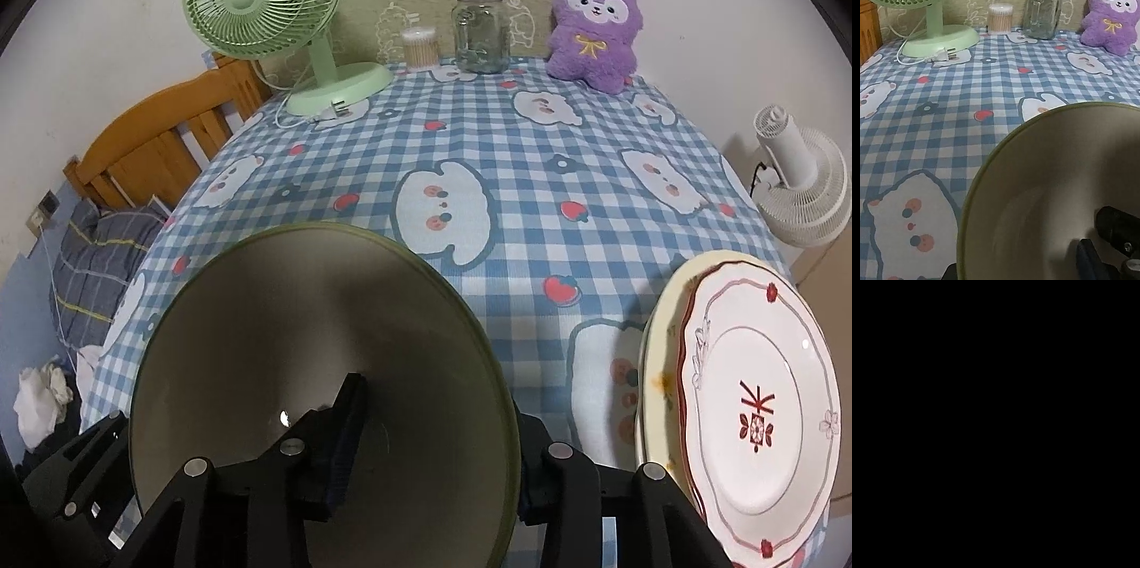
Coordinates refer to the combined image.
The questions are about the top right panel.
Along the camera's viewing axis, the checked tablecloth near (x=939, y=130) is twenty-five centimetres out.
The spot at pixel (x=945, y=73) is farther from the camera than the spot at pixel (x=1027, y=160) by twenty-six centimetres.
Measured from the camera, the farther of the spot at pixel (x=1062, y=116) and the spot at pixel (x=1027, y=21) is the spot at pixel (x=1027, y=21).
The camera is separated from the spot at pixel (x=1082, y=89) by thirty-four centimetres.
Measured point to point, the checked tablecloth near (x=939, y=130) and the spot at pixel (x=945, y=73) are fourteen centimetres apart.
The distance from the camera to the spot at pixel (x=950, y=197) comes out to nineteen centimetres.
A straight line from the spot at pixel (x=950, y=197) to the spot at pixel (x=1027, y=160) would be eleven centimetres long.
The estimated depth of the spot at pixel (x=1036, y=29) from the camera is forty-nine centimetres.
